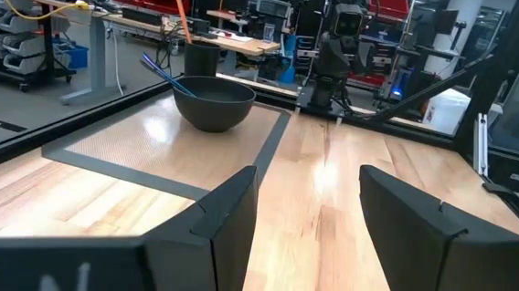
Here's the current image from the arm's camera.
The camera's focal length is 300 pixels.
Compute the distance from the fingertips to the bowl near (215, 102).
39.8 cm, roughly.
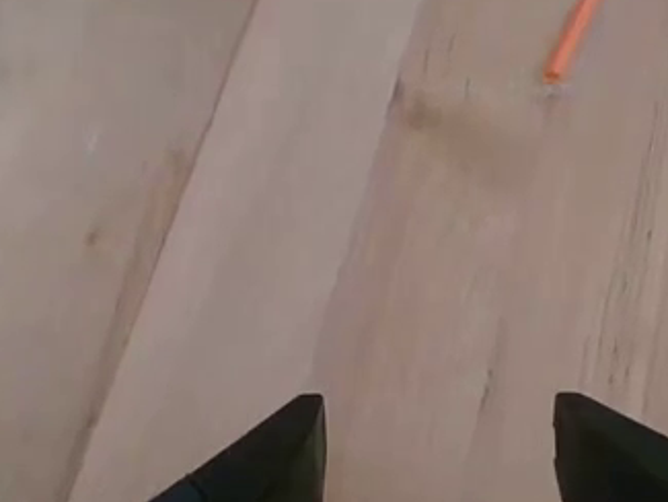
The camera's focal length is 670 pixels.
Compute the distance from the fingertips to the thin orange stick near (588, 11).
17.3 cm, roughly.
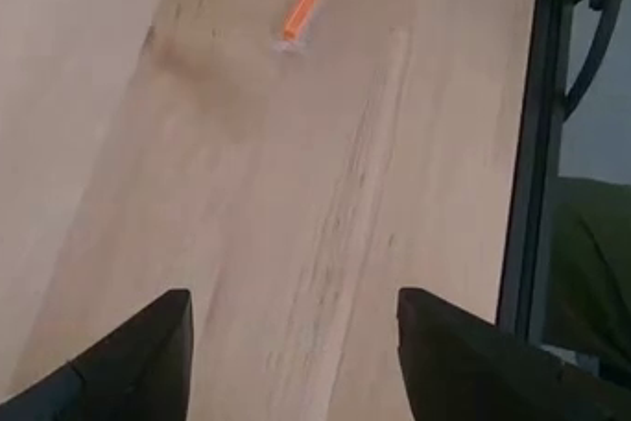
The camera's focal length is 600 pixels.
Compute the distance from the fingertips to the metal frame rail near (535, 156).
18.1 cm, roughly.
